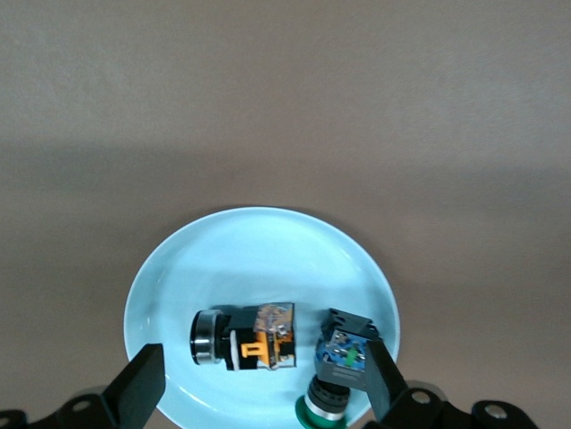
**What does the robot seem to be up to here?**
It seems to be picking up or placing switch-like parts on a plate.

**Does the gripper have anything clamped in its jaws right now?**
No, its black fingers are spread apart and nothing appears to be clamped between them.

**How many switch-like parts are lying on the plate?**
There are two switch-like parts on the plate.

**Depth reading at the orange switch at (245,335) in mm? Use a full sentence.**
In camera coordinates, the orange switch at (245,335) has a depth of 215 millimeters.

